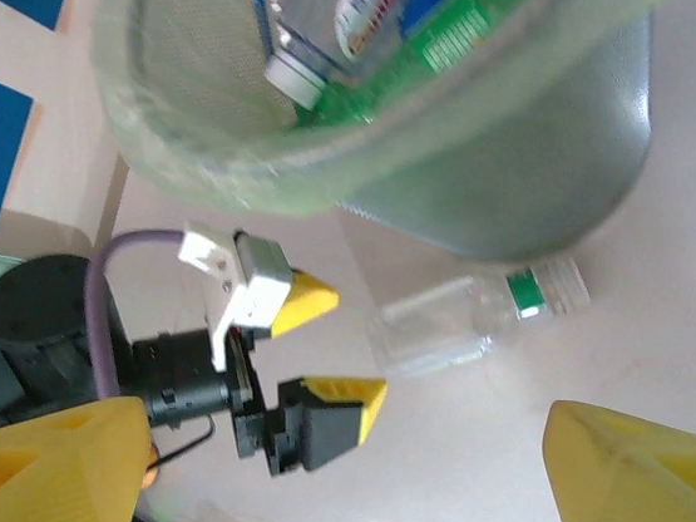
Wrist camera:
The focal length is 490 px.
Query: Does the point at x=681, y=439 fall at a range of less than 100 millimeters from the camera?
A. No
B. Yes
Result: B
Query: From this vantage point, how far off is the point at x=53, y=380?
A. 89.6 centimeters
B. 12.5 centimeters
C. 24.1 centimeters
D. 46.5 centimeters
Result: C
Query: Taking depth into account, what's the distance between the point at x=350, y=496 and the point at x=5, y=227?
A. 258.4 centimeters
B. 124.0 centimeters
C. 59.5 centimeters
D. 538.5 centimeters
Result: C
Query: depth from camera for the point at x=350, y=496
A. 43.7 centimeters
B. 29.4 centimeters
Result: A
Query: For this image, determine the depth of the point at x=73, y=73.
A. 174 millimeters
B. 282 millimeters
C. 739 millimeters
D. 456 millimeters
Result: C
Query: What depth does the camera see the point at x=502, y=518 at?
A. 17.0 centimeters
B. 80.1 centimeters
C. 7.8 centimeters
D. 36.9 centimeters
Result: D
